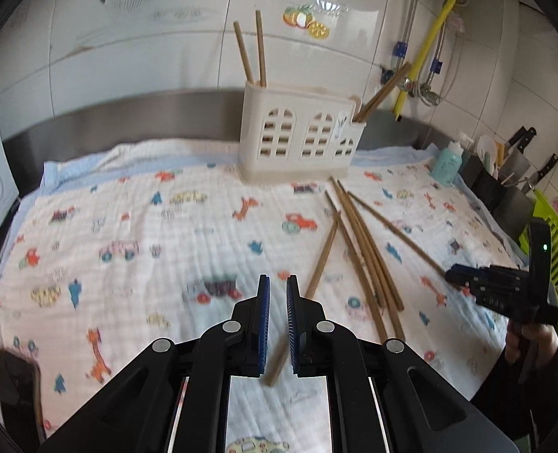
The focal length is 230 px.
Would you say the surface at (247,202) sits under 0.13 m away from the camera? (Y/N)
N

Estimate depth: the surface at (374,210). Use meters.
0.326 m

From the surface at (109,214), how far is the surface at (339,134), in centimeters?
34.2 cm

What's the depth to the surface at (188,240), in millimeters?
233 mm

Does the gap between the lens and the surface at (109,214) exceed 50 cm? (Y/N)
N

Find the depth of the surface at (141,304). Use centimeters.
16.9 cm

